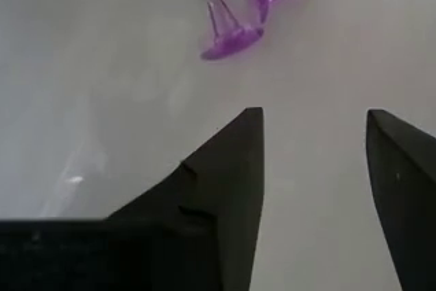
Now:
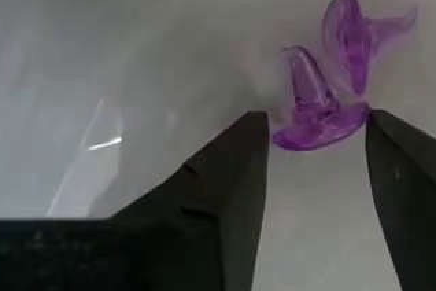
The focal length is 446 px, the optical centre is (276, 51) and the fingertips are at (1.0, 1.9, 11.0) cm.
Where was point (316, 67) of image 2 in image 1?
[225, 7]
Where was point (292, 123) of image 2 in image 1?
[212, 47]
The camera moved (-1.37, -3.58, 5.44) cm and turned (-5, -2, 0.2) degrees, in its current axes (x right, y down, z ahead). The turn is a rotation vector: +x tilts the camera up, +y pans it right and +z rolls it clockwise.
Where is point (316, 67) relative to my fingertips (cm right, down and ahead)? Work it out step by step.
Same point in image 1: (225, 7)
Lens distortion: small
Without the rotation = (225, 7) rotated by (5, 2, -0.2) degrees = (240, -32)
Parallax in y = -32 − 67 = -99 px
Pixels from centre = -32 − 51 = -83 px
Depth = (focal length × move down − pixels from centre × move ahead) ÷ parallax = (446 × (-3.58) − (-83) × 5.44) ÷ (-99) = (-1596.68 − (-451.52)) ÷ (-99) = -1145.16 ÷ (-99) = 11.6 cm
Right of the camera = (x − centre x) × depth ÷ focal length = (316 − 276) × 11.6 ÷ 446 = 1.0 cm
Down from the camera = (y − centre y) × depth ÷ focal length = (67 − 51) × 11.6 ÷ 446 = 0.4 cm
From the fingertips = (right, down, depth) − fingertips = (1.0, 0.4, 11.6) − (1.0, 1.9, 11.0) = (0.0, -1.5, 0.6) cm
Between the fingers? maybe
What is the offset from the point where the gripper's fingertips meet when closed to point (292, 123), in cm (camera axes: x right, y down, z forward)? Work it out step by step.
Same point in image 1: (212, 47)
Lens distortion: small
Without the rotation = (212, 47) rotated by (5, 2, -0.2) degrees = (227, 8)
Parallax in y = 8 − 123 = -115 px
Pixels from centre = 8 − 51 = -43 px
Depth = (focal length × move down − pixels from centre × move ahead) ÷ parallax = (446 × (-3.58) − (-43) × 5.44) ÷ (-115) = (-1596.68 − (-233.92)) ÷ (-115) = -1362.76 ÷ (-115) = 11.9 cm
Right of the camera = (x − centre x) × depth ÷ focal length = (292 − 276) × 11.9 ÷ 446 = 0.4 cm
Down from the camera = (y − centre y) × depth ÷ focal length = (123 − 51) × 11.9 ÷ 446 = 1.9 cm
From the fingertips = (right, down, depth) − fingertips = (0.4, 1.9, 11.9) − (1.0, 1.9, 11.0) = (-0.6, 0.0, 0.9) cm
Between the fingers? maybe
